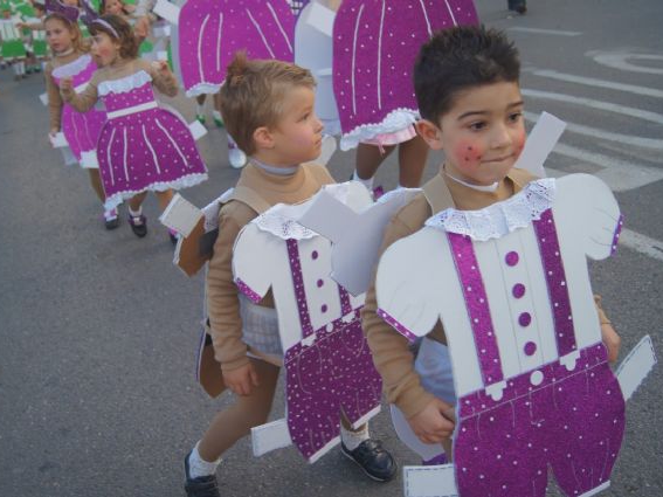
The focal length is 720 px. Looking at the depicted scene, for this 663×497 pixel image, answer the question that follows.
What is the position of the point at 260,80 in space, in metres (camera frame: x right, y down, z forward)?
(-0.19, -0.45, 1.95)

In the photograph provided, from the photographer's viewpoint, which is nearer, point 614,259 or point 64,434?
point 64,434

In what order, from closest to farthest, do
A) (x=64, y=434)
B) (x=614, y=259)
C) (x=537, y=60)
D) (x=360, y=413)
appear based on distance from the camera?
(x=360, y=413)
(x=64, y=434)
(x=614, y=259)
(x=537, y=60)

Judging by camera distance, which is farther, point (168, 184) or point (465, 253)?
point (168, 184)

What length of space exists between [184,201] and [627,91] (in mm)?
5604

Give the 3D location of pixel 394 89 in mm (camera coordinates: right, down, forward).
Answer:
(260, -655, 2977)

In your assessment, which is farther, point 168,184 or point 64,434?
point 168,184

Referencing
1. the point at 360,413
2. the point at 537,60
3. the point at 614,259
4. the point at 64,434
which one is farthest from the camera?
the point at 537,60

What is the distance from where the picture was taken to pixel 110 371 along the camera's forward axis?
11.1 feet

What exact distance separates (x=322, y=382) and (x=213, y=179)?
414 cm

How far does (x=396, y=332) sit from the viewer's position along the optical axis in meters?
1.52

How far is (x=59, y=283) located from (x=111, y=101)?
3.90 feet

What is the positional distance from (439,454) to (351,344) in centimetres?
42

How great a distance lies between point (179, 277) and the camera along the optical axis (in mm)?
4254

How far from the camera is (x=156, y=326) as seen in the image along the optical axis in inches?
146

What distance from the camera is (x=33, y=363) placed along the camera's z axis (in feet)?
11.7

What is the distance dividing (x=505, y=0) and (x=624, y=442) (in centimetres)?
1144

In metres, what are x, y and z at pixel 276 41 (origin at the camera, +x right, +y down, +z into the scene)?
(-0.27, -1.00, 3.48)

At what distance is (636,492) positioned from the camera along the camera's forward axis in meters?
2.24

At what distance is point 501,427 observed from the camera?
4.85ft

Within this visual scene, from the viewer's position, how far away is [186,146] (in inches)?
169

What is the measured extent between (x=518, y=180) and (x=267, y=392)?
3.41ft

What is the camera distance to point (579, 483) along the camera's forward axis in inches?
62.4
